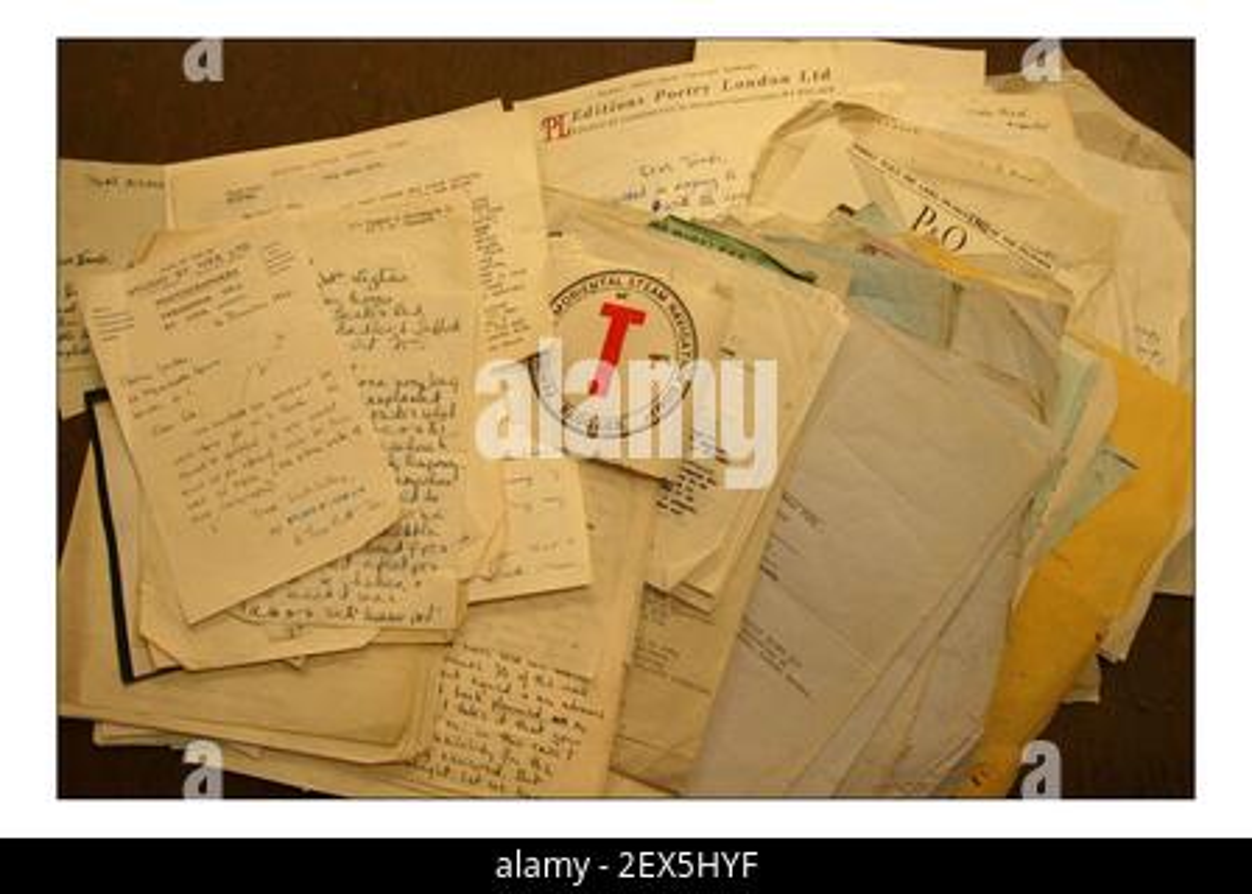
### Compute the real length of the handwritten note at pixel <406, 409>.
Estimated 25.2 centimeters.

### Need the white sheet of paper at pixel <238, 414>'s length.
Around 21.0 centimeters long.

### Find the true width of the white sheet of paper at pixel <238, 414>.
roughly 13.7 centimeters

